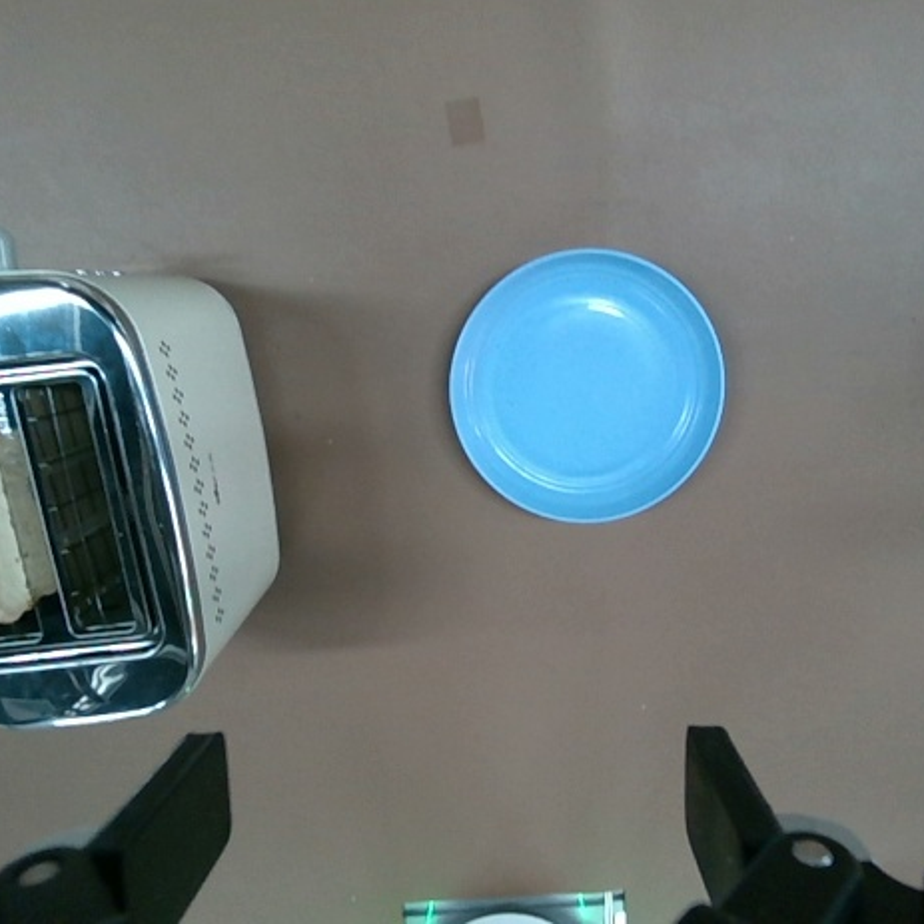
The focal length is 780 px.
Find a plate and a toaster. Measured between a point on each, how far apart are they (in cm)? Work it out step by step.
Plate: at (587, 390), depth: about 57.3 cm
Toaster: at (116, 376), depth: about 39.1 cm
Gap in the image plane: about 25.7 cm
Depth gap = 57.3 - 39.1 = 18.2 cm
Total distance = sqrt(gap in the image plane^2 + depth gap^2) = sqrt(25.7^2 + 18.2^2) = 31.5 cm
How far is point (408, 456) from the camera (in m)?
0.59
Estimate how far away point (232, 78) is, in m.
0.53
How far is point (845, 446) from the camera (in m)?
0.59
